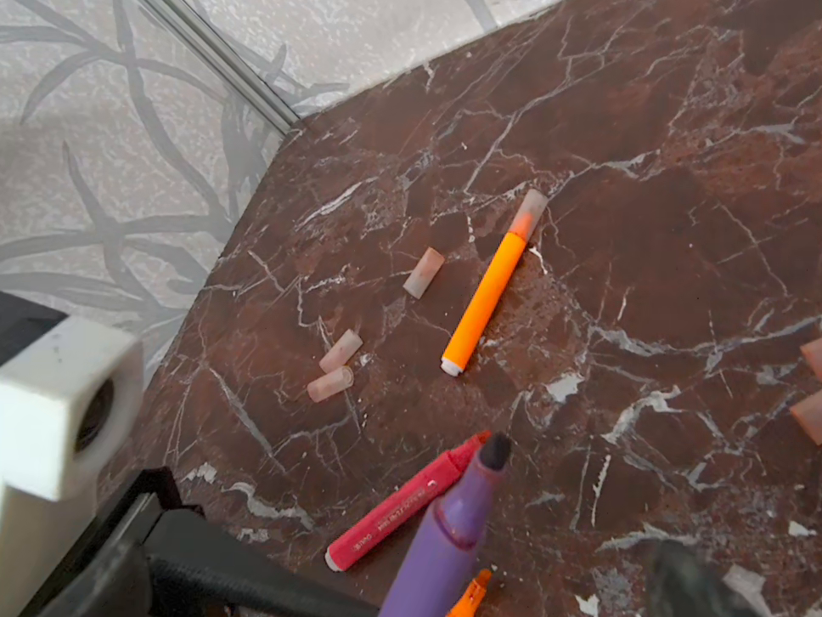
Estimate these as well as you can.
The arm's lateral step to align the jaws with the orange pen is 7.2 cm right.
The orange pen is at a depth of 38.2 cm.
